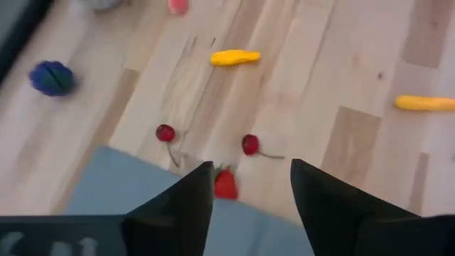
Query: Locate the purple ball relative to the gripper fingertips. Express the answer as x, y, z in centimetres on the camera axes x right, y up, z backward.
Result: -24.7, 9.0, -19.4
